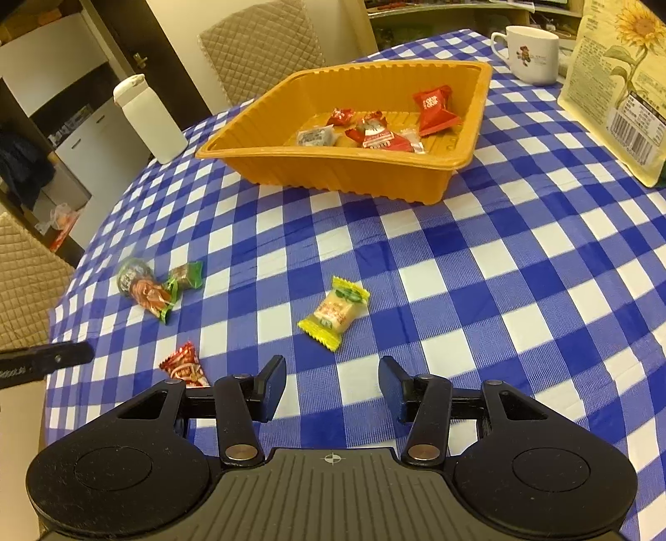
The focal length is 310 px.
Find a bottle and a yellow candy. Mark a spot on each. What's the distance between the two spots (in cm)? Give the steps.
Bottle: at (152, 121), depth ≈ 42.5 cm
Yellow candy: at (335, 312), depth ≈ 20.3 cm
Offset across the image ≈ 44.7 cm
Depth offset = 42.5 − 20.3 = 22.2 cm
Straight-line distance = √(offset across the image² + depth offset²) = √(44.7² + 22.2²) = 49.9 cm
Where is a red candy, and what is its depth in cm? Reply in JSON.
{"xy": [185, 366], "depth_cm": 21.2}
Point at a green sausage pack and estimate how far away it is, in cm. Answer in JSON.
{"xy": [143, 289], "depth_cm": 26.5}
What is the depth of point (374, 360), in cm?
18.9
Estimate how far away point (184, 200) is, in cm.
37.7
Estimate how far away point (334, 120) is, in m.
0.350
